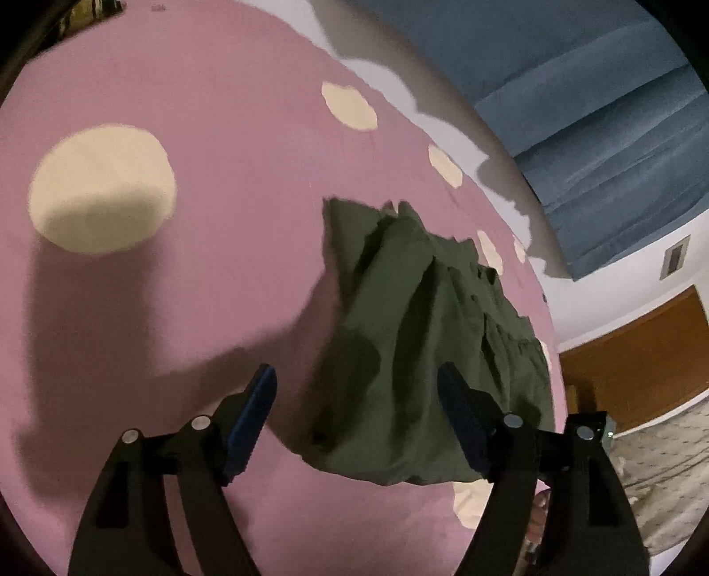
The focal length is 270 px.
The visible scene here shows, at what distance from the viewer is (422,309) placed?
0.646 ft

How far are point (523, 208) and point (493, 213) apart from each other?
1.260ft

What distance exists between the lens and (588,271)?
91.3 cm

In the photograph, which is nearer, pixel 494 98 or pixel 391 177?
pixel 391 177

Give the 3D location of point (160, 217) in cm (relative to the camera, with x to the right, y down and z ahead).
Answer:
(-10.8, -4.4, 11.7)

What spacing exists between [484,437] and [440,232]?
332 millimetres

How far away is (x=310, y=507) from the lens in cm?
11.4

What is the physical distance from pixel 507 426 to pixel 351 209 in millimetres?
196

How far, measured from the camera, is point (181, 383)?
0.330 feet

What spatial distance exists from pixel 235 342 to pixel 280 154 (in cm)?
16.2

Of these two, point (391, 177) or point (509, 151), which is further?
point (509, 151)

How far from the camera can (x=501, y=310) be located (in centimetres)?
39.8

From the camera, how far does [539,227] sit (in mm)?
903

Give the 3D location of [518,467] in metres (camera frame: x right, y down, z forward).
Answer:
(0.042, 0.044, 0.051)

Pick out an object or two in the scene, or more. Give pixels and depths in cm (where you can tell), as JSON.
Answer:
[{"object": "pink spotted cover", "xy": [199, 275], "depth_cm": 12.6}, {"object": "wooden door", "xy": [638, 354]}, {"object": "green garment", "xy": [425, 346], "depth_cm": 17.3}, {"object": "blue curtain", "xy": [576, 89]}]

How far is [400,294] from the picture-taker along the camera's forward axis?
0.195 metres

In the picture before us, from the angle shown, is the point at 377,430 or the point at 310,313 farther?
the point at 310,313

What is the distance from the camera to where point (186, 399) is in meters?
0.099
